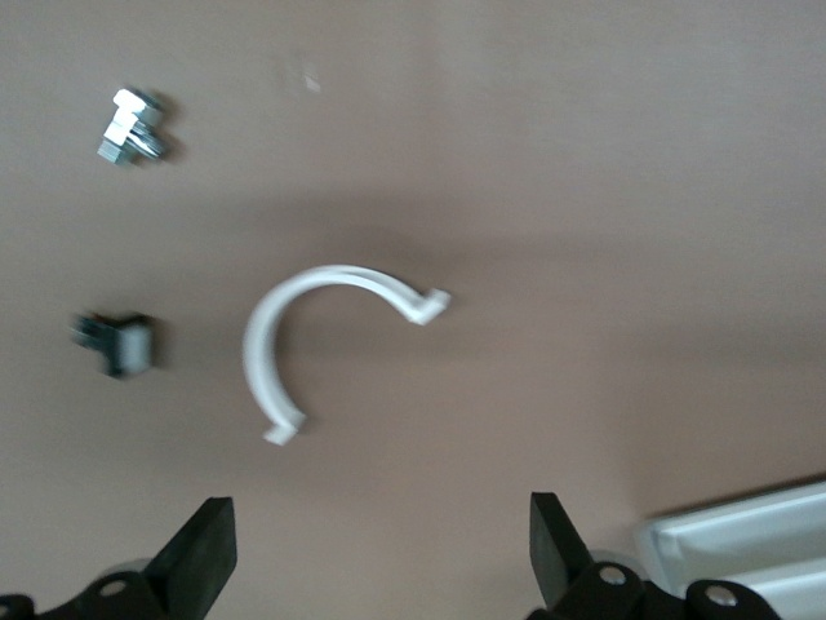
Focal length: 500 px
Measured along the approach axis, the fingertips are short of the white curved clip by 22.1cm.
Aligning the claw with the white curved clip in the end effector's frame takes 1.2cm to the right and 4.8cm up.
